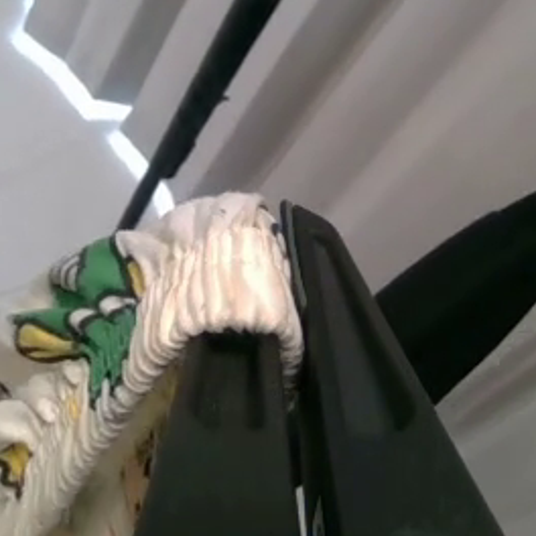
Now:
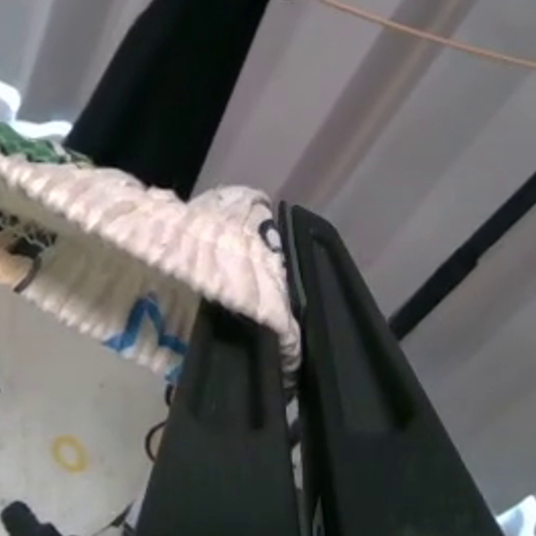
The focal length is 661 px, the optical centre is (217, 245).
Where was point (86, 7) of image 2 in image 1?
[341, 113]
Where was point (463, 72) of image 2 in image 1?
out of view
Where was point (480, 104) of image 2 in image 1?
out of view
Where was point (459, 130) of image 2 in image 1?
out of view
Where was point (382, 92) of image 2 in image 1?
out of view
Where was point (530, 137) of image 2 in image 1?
out of view
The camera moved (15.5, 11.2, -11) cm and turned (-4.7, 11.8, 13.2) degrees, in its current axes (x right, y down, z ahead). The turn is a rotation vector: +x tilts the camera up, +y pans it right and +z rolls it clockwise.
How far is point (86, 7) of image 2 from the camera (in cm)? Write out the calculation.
In image 1: (341, 113)
Lens distortion: small
Without the rotation = (341, 113) rotated by (4.7, -11.8, -13.2) degrees = (166, 48)
Shift in x = 166 − 86 = 80 px
Pixels from centre = 166 − 217 = -51 px
Depth = (focal length × move right − pixels from centre × move ahead) ÷ shift = (661 × 15.5 − (-51) × (-11)) ÷ 80 = (10245.5 − 561) ÷ 80 = 9684.5 ÷ 80 = 121.1 cm
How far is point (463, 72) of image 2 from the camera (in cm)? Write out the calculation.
In image 1: out of view, so can't triangulate
Depth ≈ 95.1 cm
